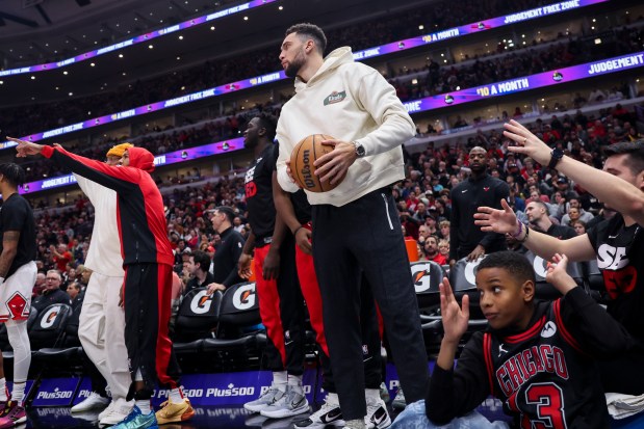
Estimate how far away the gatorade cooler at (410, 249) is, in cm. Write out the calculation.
Opposite edges: (409, 236), (414, 262)
Actual span ≈ 32.7 cm
Span in pixels = √((414 - 409)² + (262 - 236)²) = 26 px
Focal length ≈ 530 px
Depth = focal length × actual span / span in pixels = 530 × 32.7 / 26 = 666.6 cm
